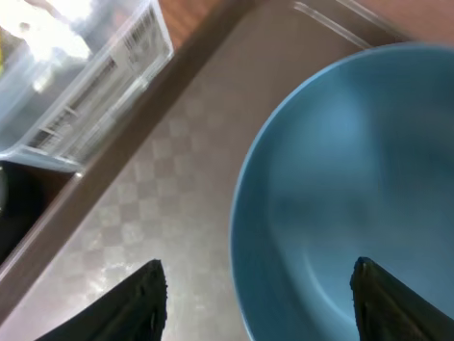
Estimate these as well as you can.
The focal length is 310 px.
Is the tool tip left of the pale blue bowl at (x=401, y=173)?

Yes

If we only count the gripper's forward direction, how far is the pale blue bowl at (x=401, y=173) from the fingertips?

The pale blue bowl at (x=401, y=173) is 11.1 cm ahead.

